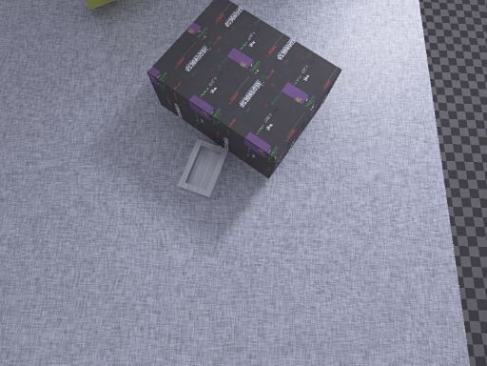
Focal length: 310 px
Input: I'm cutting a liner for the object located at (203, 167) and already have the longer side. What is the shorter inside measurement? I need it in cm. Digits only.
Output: 3
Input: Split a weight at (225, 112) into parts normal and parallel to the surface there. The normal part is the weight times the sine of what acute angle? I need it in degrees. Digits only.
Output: 90
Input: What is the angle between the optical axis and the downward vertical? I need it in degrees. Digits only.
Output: 15
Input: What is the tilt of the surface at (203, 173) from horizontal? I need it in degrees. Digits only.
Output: 0
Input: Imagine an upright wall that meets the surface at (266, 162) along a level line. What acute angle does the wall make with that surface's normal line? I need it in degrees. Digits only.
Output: 90
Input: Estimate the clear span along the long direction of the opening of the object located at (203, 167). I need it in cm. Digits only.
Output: 6
